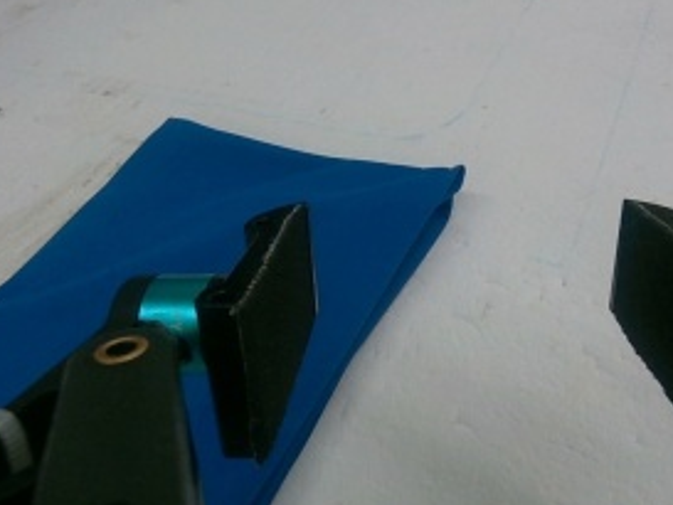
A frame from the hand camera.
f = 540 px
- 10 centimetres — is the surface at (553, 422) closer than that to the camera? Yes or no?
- no
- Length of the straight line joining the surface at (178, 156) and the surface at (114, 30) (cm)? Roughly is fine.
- 21 centimetres
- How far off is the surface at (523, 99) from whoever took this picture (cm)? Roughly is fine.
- 26 centimetres
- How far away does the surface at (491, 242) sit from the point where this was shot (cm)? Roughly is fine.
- 21 centimetres
